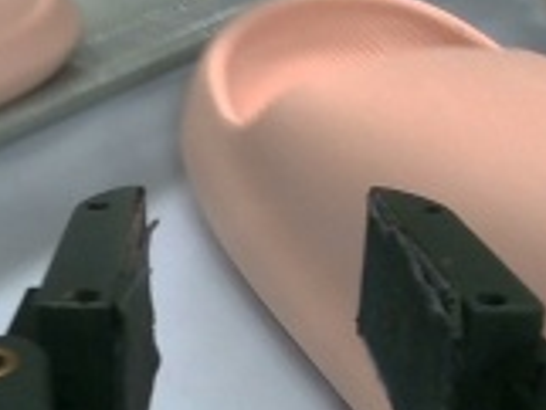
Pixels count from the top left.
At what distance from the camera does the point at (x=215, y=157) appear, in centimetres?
Around 18.9 cm.
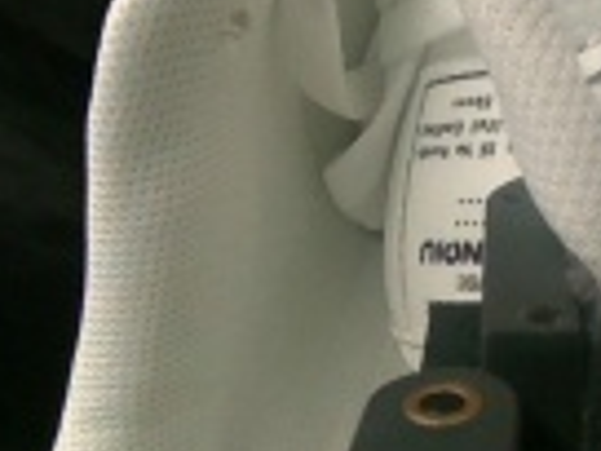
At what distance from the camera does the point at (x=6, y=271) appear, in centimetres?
Around 126.8 cm.
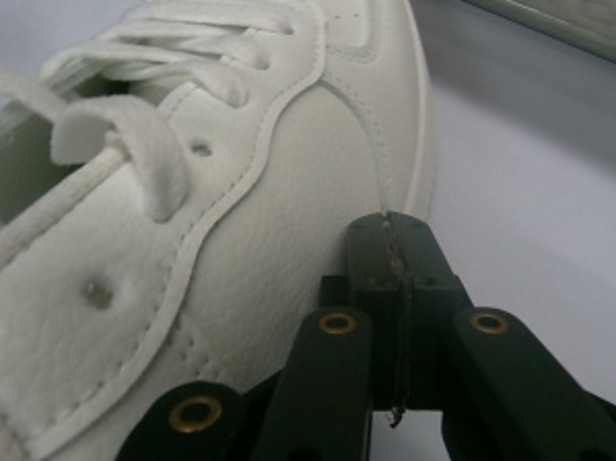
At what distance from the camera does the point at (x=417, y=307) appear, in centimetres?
Around 7.6 cm.
